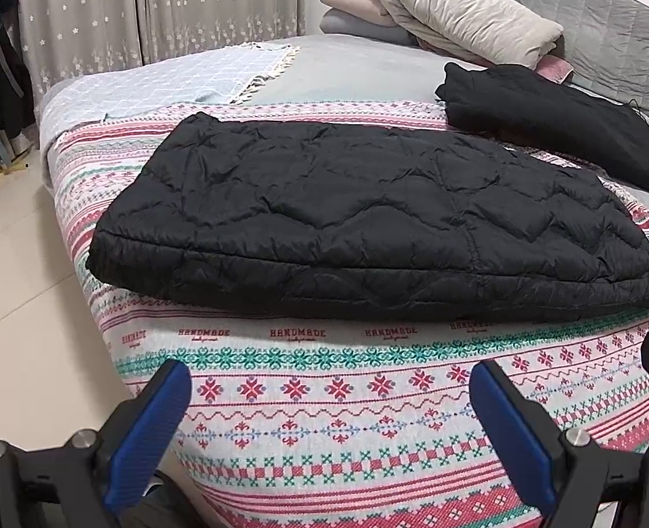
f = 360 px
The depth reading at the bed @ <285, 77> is 86.0 centimeters.
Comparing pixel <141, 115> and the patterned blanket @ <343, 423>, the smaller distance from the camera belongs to the patterned blanket @ <343, 423>.
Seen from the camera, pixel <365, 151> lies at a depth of 34.8 centimeters.
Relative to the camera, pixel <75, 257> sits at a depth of 35.8 centimeters.
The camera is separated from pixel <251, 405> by 20.8 centimeters.
